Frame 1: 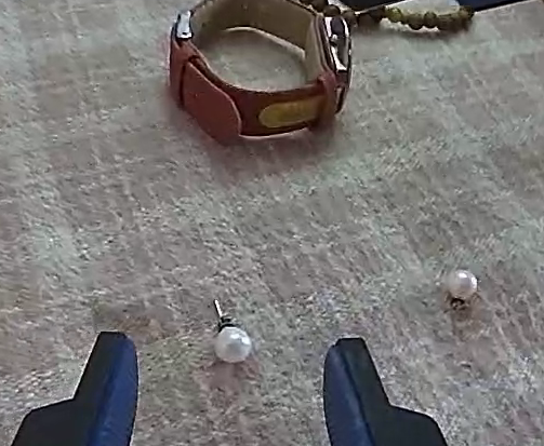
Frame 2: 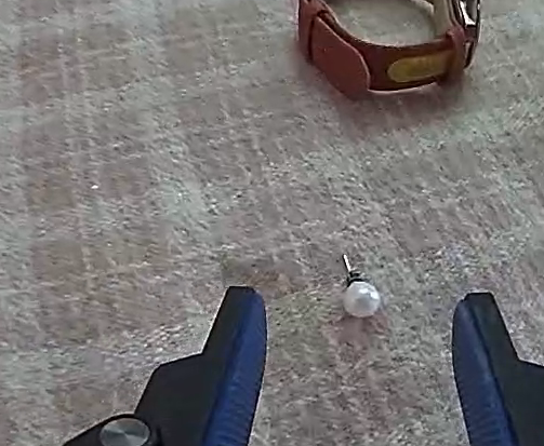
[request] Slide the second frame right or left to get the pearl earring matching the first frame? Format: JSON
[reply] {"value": "left"}
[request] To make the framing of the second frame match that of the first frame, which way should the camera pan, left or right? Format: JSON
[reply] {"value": "right"}
